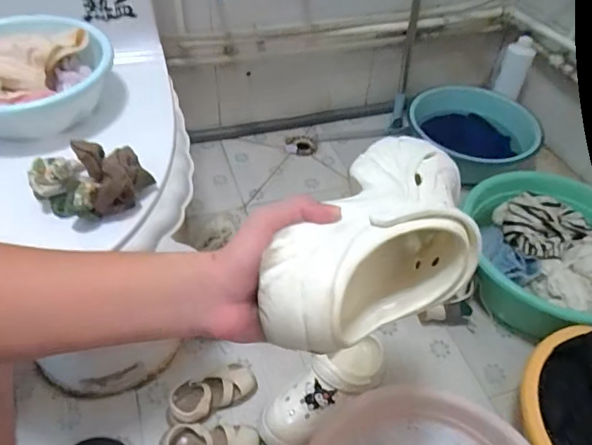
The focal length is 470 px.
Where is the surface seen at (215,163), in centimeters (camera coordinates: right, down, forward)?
(-22.0, -16.1, 129.7)

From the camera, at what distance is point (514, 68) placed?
4.266ft

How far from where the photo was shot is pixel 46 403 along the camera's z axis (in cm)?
81.4

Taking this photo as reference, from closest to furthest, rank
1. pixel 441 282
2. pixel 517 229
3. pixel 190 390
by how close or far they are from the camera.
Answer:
pixel 441 282 → pixel 190 390 → pixel 517 229

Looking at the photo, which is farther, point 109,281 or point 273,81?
point 273,81

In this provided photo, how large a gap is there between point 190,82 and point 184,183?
0.687 meters

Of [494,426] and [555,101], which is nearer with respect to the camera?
[494,426]

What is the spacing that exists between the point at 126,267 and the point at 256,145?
1.041 meters

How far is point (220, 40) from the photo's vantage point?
1.111 meters

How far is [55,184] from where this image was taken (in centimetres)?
53.3

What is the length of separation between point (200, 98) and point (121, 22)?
440mm

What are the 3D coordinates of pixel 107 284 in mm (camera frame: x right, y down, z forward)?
(-130, 43, 329)

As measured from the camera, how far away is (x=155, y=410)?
811 mm

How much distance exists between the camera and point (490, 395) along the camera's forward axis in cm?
86.5

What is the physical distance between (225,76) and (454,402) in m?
0.934

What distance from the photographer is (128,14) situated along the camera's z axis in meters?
0.825

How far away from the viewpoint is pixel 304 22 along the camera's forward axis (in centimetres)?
120.3

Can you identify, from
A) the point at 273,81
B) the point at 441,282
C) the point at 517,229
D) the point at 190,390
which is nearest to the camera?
the point at 441,282

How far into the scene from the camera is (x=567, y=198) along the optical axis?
1.028 m

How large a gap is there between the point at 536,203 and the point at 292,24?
2.364 feet

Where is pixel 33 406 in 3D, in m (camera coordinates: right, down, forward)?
(-0.446, 0.312, 0.804)

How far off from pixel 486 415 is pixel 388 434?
0.145 m

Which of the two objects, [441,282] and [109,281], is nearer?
[109,281]
